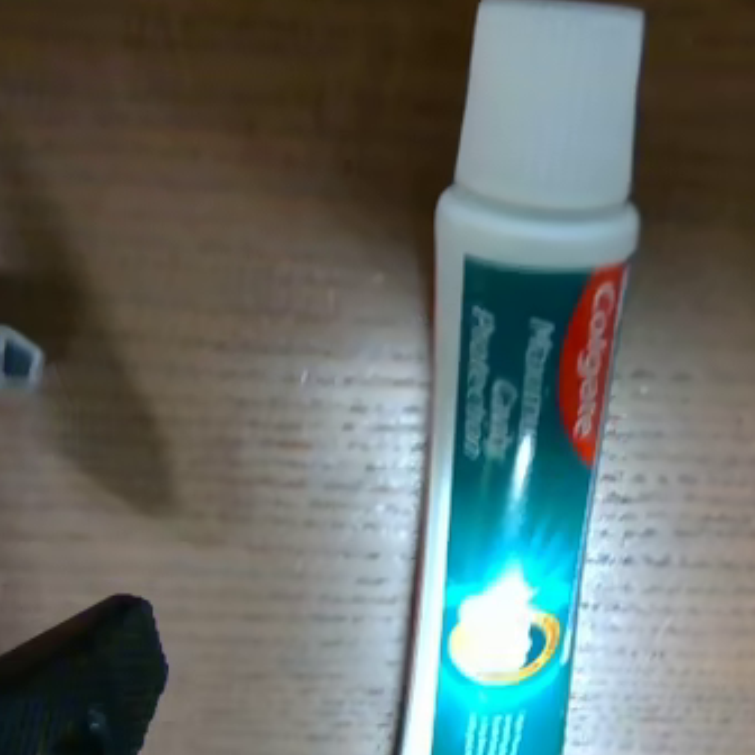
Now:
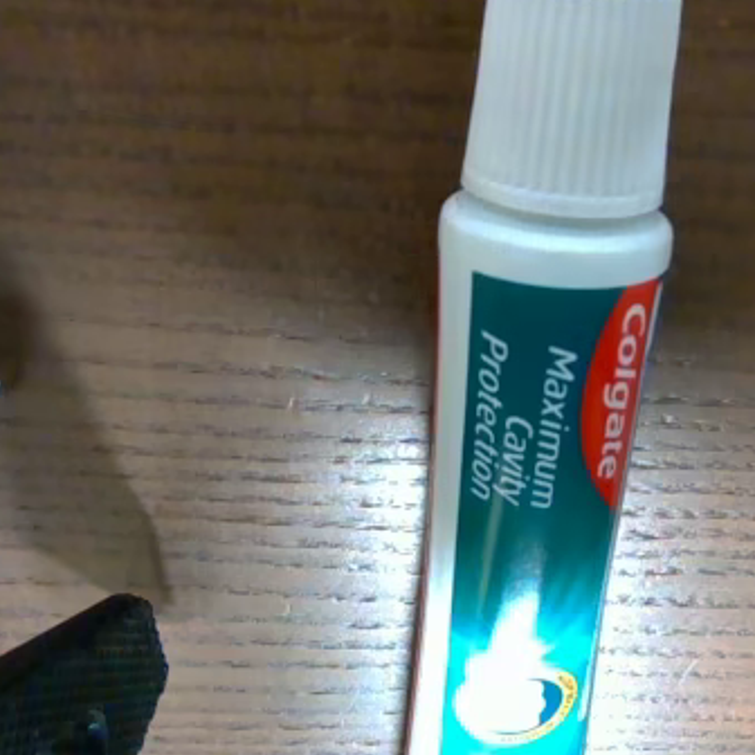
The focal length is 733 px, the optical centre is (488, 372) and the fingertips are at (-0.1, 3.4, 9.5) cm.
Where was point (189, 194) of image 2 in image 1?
[216, 188]
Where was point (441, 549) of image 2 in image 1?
[437, 507]
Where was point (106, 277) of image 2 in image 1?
[143, 263]
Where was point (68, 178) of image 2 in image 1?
[110, 176]
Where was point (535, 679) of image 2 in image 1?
[522, 621]
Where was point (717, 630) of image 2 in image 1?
[691, 588]
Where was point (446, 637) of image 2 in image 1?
[442, 588]
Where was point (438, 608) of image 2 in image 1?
[435, 562]
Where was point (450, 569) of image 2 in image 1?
[445, 526]
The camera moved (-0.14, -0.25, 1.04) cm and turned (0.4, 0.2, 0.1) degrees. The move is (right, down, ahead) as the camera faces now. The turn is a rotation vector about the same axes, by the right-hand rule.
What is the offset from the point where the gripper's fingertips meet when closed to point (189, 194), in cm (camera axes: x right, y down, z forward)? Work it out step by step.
Match in image 1: (216, 188)
Lens distortion: small
Without the rotation = (216, 188) rotated by (-0.4, -0.2, -0.1) degrees = (213, 194)
Shift in x = 213 − 189 = 24 px
Pixels from centre = 213 − 488 = -275 px
Depth = (focal length × move right − pixels from centre × move ahead) ÷ shift = (733 × (-0.14) − (-275) × 1.04) ÷ 24 = (-102.62 − (-286)) ÷ 24 = 183.38 ÷ 24 = 7.6 cm
Right of the camera = (x − centre x) × depth ÷ focal length = (189 − 488) × 7.6 ÷ 733 = -3.1 cm
Down from the camera = (y − centre y) × depth ÷ focal length = (194 − 372) × 7.6 ÷ 733 = -1.8 cm
Offset = (right, down, depth) − fingertips = (-3.1, -1.8, 7.6) − (-0.1, 3.4, 9.5) = (-3.0, -5.2, -1.9) cm
Between the fingers? no
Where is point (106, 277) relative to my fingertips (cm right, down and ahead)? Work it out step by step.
Match in image 1: (143, 263)
Lens distortion: small
Without the rotation = (143, 263) rotated by (-0.4, -0.2, -0.1) degrees = (140, 269)
Shift in x = 140 − 106 = 34 px
Pixels from centre = 140 − 488 = -348 px
Depth = (focal length × move right − pixels from centre × move ahead) ÷ shift = (733 × (-0.14) − (-348) × 1.04) ÷ 34 = (-102.62 − (-361.92)) ÷ 34 = 259.3 ÷ 34 = 7.6 cm
Right of the camera = (x − centre x) × depth ÷ focal length = (106 − 488) × 7.6 ÷ 733 = -4.0 cm
Down from the camera = (y − centre y) × depth ÷ focal length = (277 − 372) × 7.6 ÷ 733 = -1.0 cm
Offset = (right, down, depth) − fingertips = (-4.0, -1.0, 7.6) − (-0.1, 3.4, 9.5) = (-3.9, -4.4, -1.9) cm
Between the fingers? no
